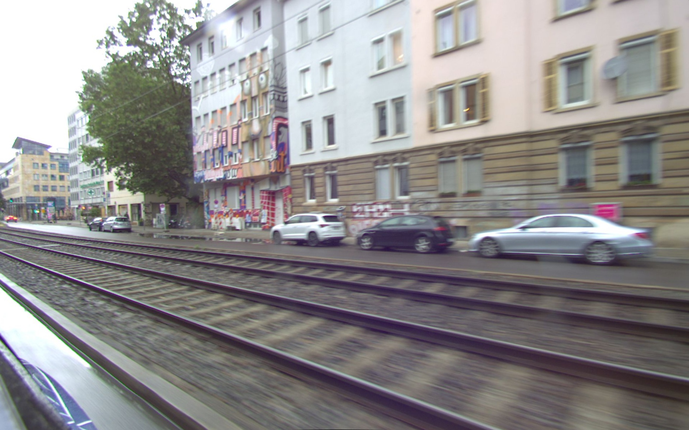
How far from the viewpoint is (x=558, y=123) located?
13694mm

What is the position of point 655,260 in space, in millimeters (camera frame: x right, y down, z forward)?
(9044, 1308, 10233)

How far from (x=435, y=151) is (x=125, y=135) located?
27.8 m

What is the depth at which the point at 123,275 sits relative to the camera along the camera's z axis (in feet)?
31.3

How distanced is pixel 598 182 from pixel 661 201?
1.84 meters

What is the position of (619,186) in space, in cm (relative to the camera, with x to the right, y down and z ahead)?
(986, -94, 1261)

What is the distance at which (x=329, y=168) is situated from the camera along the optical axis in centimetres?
2130

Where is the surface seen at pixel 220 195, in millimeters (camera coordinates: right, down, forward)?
(-11057, -1675, 33322)

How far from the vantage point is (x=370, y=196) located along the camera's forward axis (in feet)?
63.4

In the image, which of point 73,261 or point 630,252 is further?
point 73,261

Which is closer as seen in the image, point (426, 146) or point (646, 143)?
point (646, 143)

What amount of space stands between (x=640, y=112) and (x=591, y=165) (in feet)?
7.00

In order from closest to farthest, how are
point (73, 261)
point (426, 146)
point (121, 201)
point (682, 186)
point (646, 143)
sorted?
point (682, 186)
point (646, 143)
point (73, 261)
point (426, 146)
point (121, 201)

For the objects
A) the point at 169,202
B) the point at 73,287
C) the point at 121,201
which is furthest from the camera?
the point at 121,201

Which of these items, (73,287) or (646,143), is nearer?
(73,287)

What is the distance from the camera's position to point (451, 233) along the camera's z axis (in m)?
13.6

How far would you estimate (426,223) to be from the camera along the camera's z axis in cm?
1329

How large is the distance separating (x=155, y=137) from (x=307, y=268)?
29564 mm

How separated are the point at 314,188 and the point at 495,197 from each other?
10811mm

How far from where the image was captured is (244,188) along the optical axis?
102 feet

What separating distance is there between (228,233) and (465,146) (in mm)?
20646

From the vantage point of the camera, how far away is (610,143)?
12690mm

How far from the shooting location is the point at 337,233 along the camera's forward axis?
56.4 feet
